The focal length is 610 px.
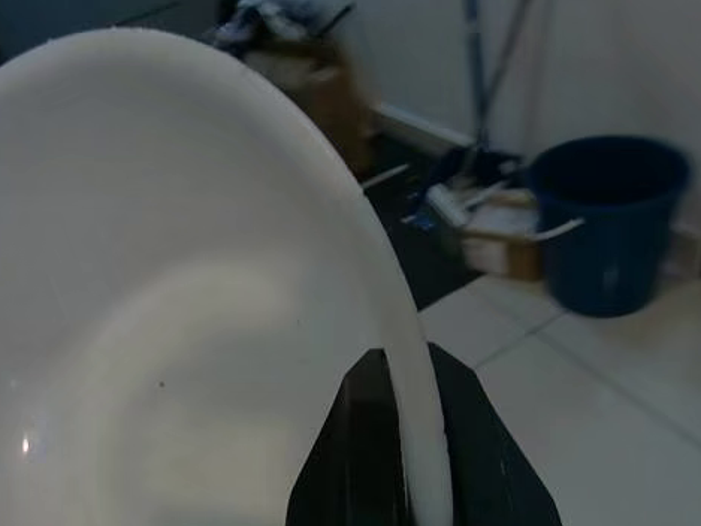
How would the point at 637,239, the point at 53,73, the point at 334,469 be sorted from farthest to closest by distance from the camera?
the point at 637,239, the point at 53,73, the point at 334,469

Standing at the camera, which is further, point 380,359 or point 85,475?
point 85,475

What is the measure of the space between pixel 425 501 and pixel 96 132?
8.5 centimetres

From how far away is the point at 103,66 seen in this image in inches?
3.71

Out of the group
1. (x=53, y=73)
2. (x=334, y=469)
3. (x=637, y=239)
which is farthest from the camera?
(x=637, y=239)

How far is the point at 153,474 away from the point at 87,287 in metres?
0.043

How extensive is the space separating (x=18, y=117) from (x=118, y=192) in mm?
22

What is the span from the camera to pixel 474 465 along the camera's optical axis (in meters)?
0.068

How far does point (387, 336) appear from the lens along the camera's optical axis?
76mm

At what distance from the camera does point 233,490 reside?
0.117m

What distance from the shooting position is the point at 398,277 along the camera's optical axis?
76 mm

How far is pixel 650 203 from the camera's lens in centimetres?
94.7

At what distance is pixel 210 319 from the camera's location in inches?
4.90

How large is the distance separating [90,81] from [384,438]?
2.89 inches

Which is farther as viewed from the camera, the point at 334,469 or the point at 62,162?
the point at 62,162

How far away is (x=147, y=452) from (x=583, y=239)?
3.299 feet

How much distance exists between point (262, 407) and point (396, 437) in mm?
52

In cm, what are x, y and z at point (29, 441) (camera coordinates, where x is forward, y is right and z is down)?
(13.5, -7.3, 4.1)

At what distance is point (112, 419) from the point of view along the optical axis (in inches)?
5.21

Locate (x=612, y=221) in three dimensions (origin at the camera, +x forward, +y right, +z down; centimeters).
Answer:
(97.9, 41.6, -6.5)

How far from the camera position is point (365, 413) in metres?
0.072

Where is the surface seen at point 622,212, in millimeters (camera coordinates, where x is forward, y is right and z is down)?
(958, 423, -77)

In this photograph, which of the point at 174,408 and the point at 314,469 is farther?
the point at 174,408
